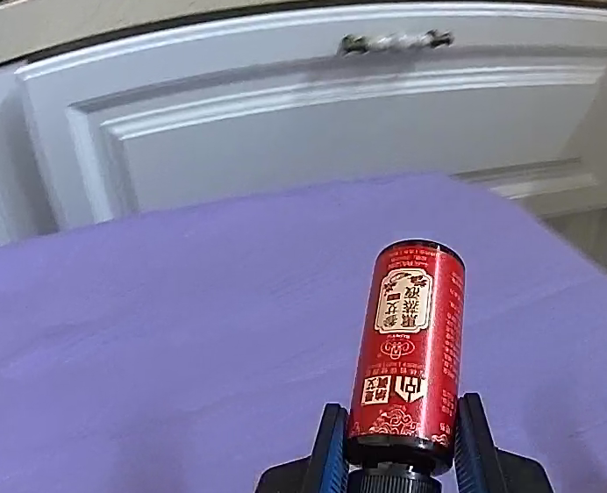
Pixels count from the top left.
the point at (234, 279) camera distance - 32 centimeters
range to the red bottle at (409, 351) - 11 centimeters
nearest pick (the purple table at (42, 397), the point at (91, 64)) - The purple table at (42, 397)
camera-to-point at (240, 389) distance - 25 centimeters
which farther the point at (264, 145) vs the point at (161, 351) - The point at (264, 145)
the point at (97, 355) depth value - 28 centimeters
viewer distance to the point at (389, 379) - 11 centimeters
